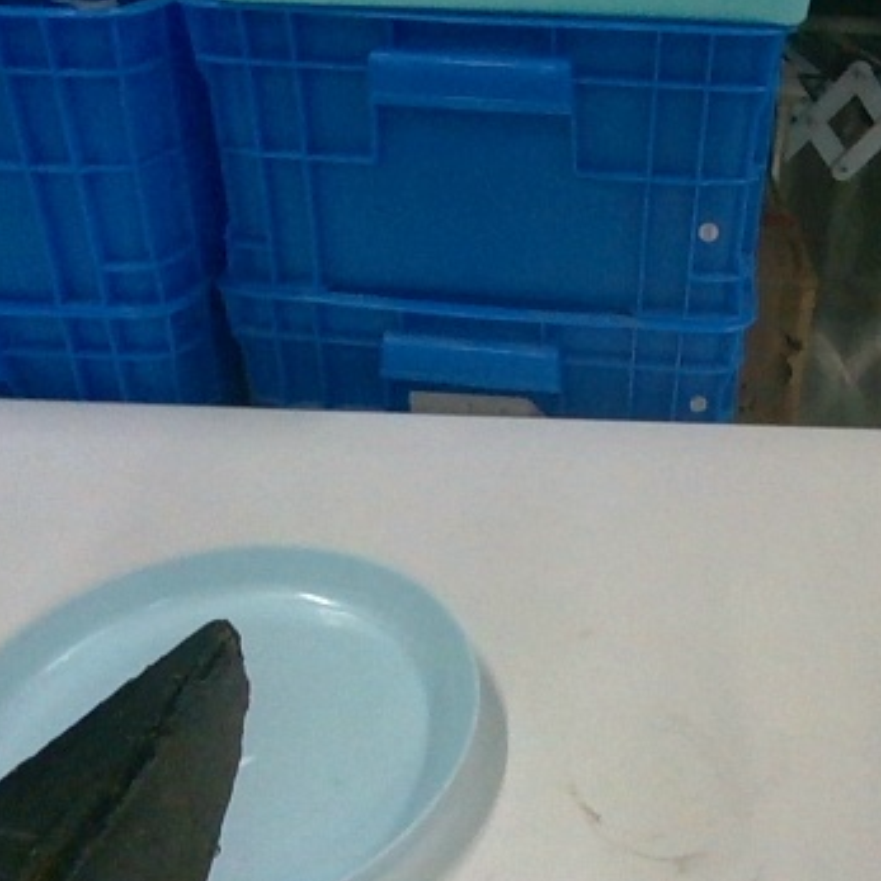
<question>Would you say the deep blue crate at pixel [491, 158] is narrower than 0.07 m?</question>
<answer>no</answer>
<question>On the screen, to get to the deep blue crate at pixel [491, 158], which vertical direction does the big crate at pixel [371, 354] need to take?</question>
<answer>up</answer>
